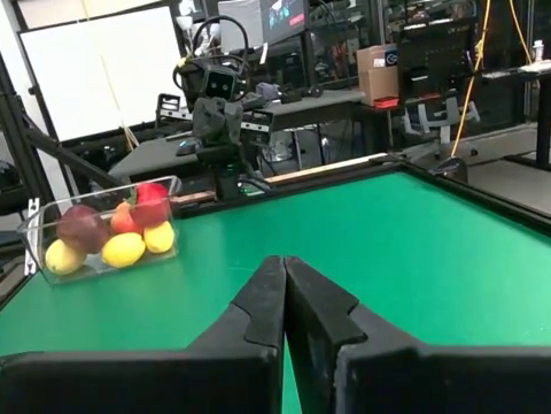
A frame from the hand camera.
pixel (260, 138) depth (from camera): 61.3 cm.
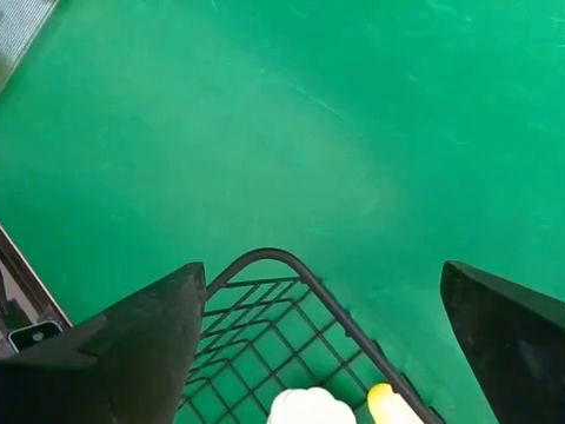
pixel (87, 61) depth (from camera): 37.3 cm.
